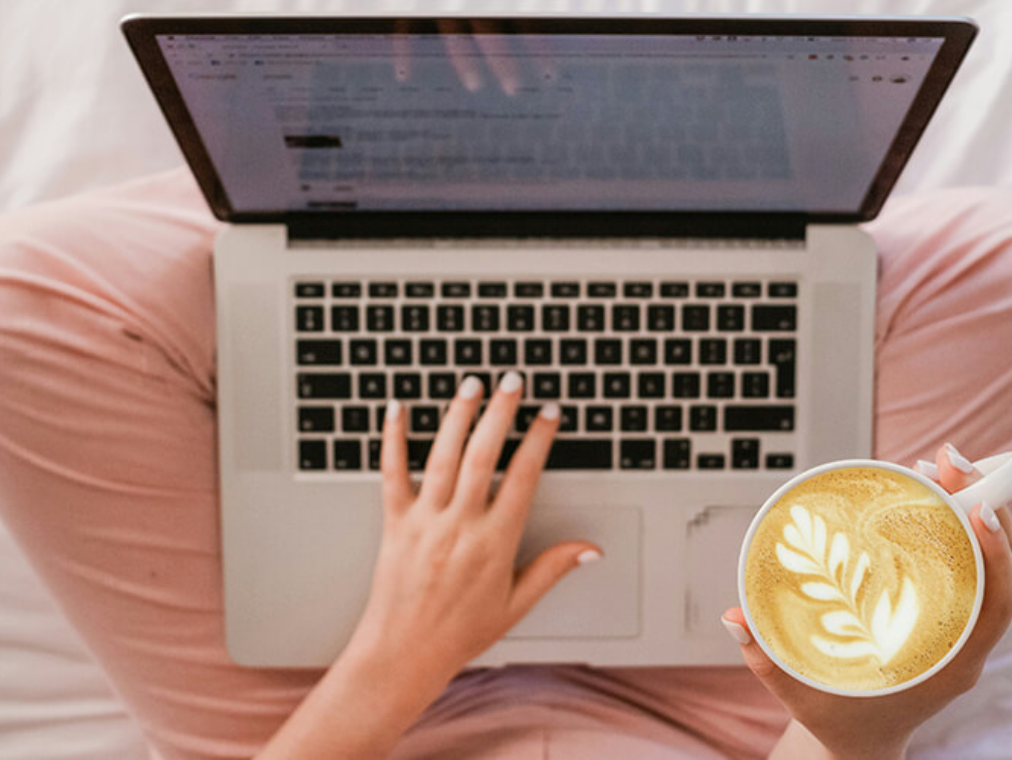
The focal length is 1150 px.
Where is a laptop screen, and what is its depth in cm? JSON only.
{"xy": [546, 116], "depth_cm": 56.3}
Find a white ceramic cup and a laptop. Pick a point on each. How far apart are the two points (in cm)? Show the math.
White ceramic cup: at (986, 488), depth: about 45.9 cm
Laptop: at (541, 277), depth: about 61.2 cm
Offset in the image plane: about 20.7 cm
Depth offset = 61.2 - 45.9 = 15.3 cm
Distance = sqrt(offset in the image plane^2 + depth offset^2) = sqrt(20.7^2 + 15.3^2) = 25.7 cm
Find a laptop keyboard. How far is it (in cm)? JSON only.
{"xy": [561, 356], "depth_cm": 61.6}
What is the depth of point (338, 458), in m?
0.617
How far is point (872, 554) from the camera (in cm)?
46.2
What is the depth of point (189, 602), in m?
0.633
